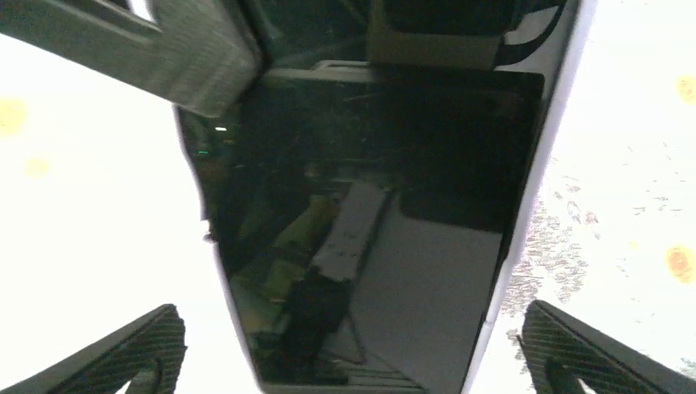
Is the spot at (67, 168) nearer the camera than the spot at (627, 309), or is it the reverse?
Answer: The spot at (67, 168)
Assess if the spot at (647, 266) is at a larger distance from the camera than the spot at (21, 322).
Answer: Yes
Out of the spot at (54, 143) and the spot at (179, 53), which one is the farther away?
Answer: The spot at (54, 143)
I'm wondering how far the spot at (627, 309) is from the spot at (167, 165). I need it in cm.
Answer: 40.2 cm
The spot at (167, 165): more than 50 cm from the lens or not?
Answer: No
